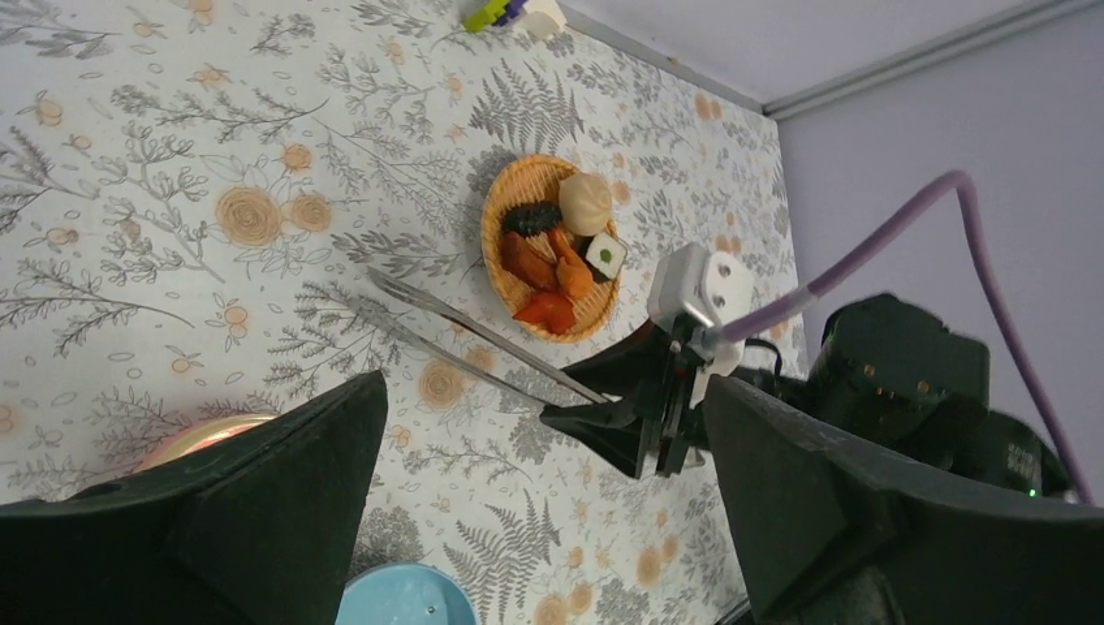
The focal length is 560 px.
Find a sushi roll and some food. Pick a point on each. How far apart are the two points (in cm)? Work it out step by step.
Sushi roll: pixel (603, 253), depth ≈ 55.6 cm
Food: pixel (585, 189), depth ≈ 52.0 cm
Difference across the image ≈ 5.9 cm
Depth difference = 55.6 - 52.0 = 3.6 cm
Distance = √(difference across the image² + depth difference²) = √(5.9² + 3.6²) = 6.9 cm
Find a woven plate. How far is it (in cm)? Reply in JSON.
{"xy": [526, 182], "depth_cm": 51.5}
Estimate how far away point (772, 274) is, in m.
0.895
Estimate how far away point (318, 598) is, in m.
0.106
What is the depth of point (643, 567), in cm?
59.6
